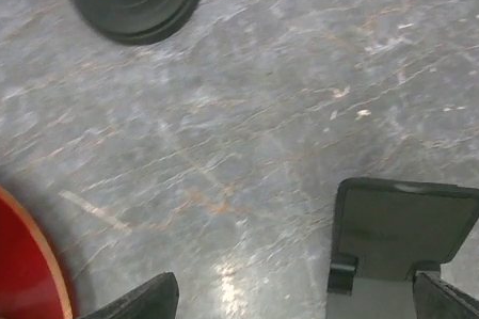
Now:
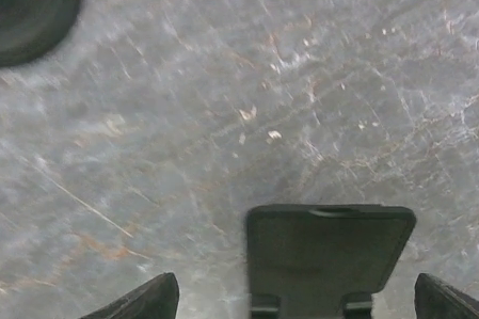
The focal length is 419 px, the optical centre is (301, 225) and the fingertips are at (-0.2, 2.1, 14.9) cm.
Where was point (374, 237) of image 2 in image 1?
[447, 214]
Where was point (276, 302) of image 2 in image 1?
[354, 262]
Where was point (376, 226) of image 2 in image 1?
[449, 204]
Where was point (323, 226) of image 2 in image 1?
[404, 199]
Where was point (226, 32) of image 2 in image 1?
[327, 15]
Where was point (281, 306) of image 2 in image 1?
[358, 266]
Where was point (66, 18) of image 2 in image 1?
[190, 2]
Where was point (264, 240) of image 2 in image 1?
[349, 207]
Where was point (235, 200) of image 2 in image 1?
[322, 170]
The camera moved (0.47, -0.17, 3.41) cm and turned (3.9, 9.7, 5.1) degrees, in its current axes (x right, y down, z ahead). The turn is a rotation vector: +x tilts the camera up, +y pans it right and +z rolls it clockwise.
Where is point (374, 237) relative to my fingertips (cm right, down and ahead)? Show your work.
Same point in image 1: (447, 214)
Lens distortion: small
Without the rotation = (447, 214) rotated by (-3.9, -9.7, -5.1) degrees = (371, 233)
Parallax in y = 233 - 237 = -4 px, too small to triangulate
Depth ≈ 17.3 cm
Right of the camera = (x - centre x) × depth / focal length = (374 - 301) × 17.3 / 419 = 3.0 cm
Down from the camera = (y - centre y) × depth / focal length = (237 - 225) × 17.3 / 419 = 0.5 cm
Offset = (right, down, depth) - fingertips = (3.0, 0.5, 17.3) - (-0.2, 2.1, 14.9) = (3.2, -1.6, 2.4) cm
Between the fingers? no
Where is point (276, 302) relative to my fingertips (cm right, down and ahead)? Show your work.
Same point in image 1: (354, 262)
Lens distortion: small
Without the rotation = (354, 262) rotated by (-3.9, -9.7, -5.1) degrees = (287, 289)
Parallax in y = 289 - 302 = -13 px
Pixels from centre = 289 - 225 = 64 px
Depth = (focal length × move down - pixels from centre × move ahead) / parallax = (419 × (-0.17) - 64 × 3.41) / (-13) = (-71.23 - 218.24) / (-13) = -289.47 / (-13) = 22.3 cm
Right of the camera = (x - centre x) × depth / focal length = (276 - 301) × 22.3 / 419 = -1.3 cm
Down from the camera = (y - centre y) × depth / focal length = (302 - 225) × 22.3 / 419 = 4.1 cm
Offset = (right, down, depth) - fingertips = (-1.3, 4.1, 22.3) - (-0.2, 2.1, 14.9) = (-1.1, 2.0, 7.4) cm
Between the fingers? no
